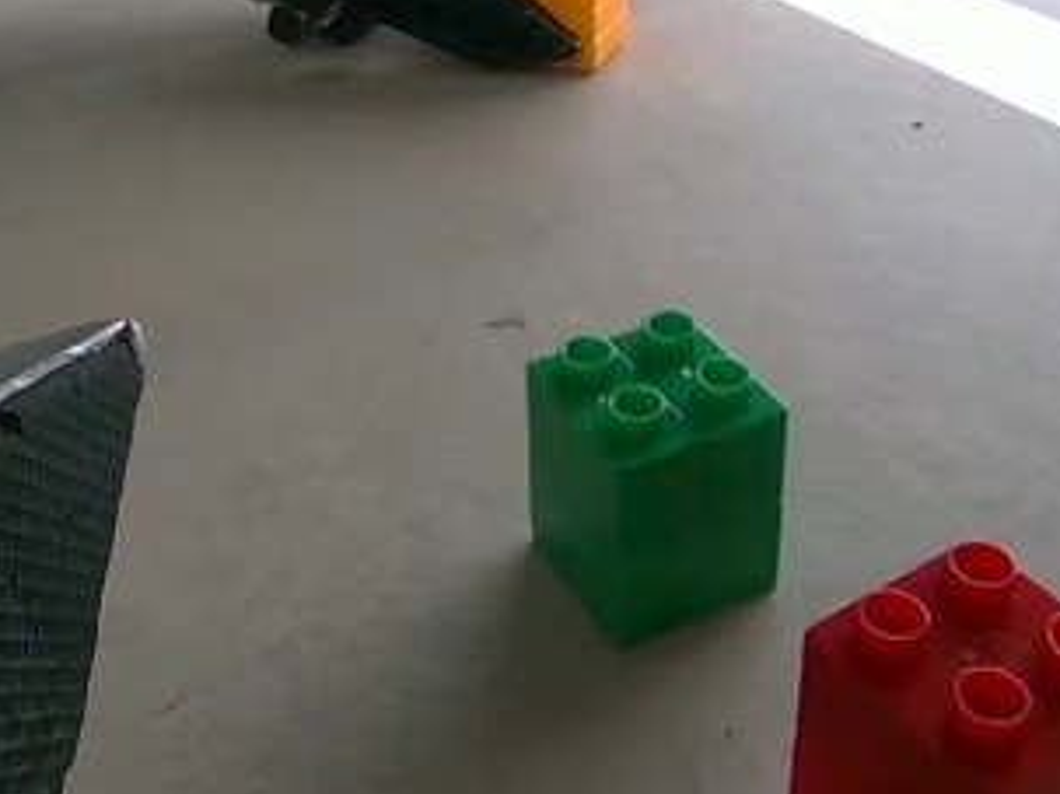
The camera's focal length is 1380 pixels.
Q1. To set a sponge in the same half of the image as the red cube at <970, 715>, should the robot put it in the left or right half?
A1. Right.

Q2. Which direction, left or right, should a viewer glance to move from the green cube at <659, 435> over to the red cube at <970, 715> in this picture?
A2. Right.

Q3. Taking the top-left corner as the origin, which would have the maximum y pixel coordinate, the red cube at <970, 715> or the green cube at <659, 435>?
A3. The red cube.

